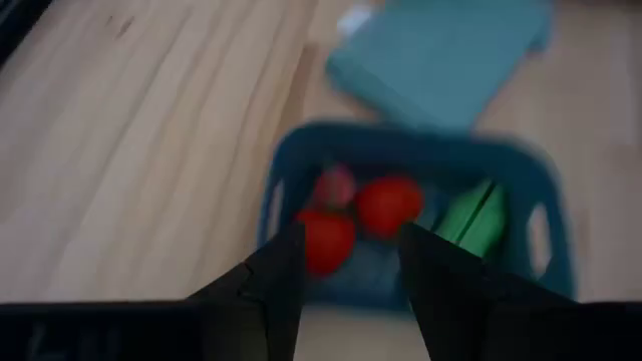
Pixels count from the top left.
(1) State the lateral offset of the small dark-blue rounded plastic tub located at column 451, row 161 with respect to the gripper tips.
1. 7.2 centimeters to the right
2. 7.2 centimeters to the left
Solution: 1
(2) How deep is the small dark-blue rounded plastic tub relative to the fingertips, in the gripper's pointing direction?
1. 20.8 centimeters
2. 41.0 centimeters
3. 5.3 centimeters
4. 10.5 centimeters
Solution: 4
